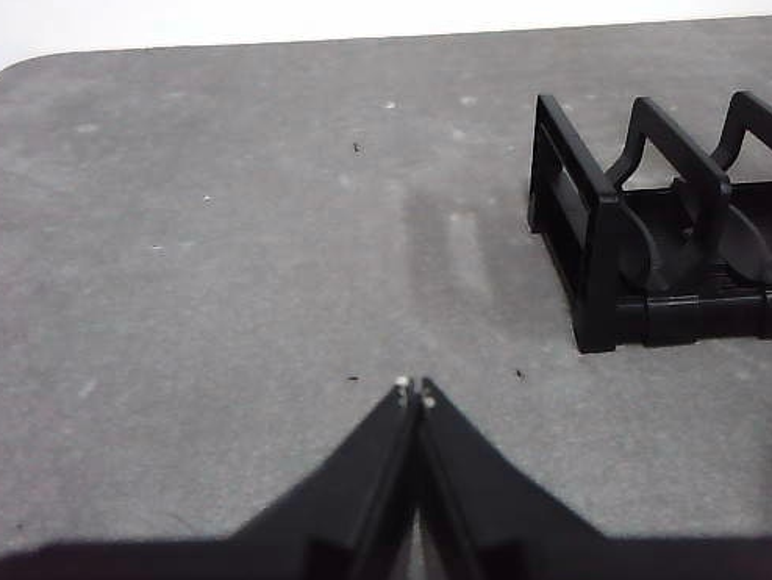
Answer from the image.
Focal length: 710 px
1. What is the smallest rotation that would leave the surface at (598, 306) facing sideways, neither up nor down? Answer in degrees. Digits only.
3
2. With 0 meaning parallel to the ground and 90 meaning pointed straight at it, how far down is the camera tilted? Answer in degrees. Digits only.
36
